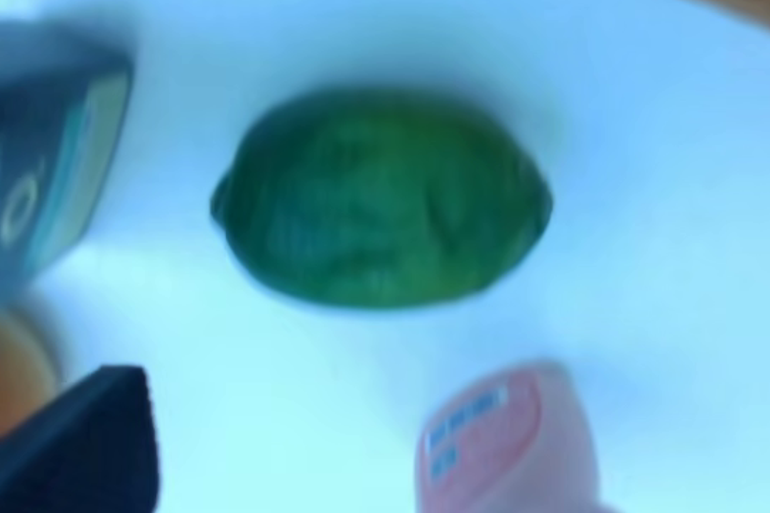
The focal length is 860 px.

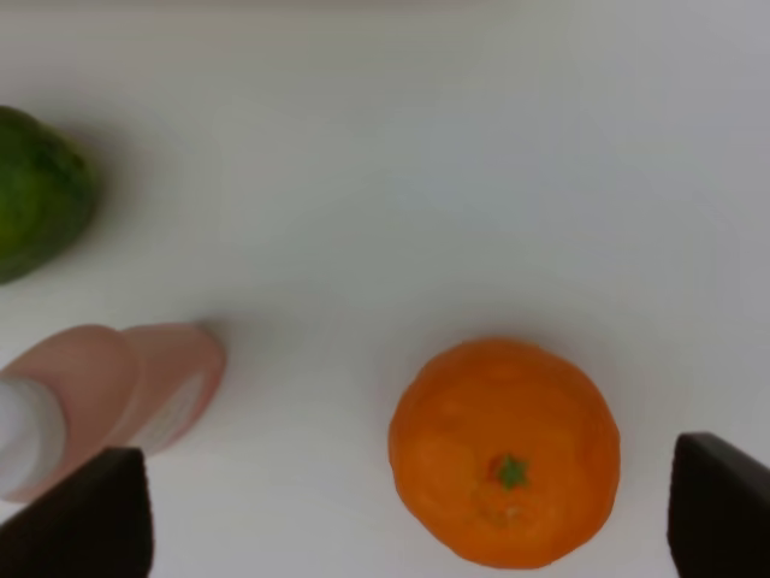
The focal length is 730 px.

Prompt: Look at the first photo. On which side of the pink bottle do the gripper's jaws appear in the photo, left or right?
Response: left

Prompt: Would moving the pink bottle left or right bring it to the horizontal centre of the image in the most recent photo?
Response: right

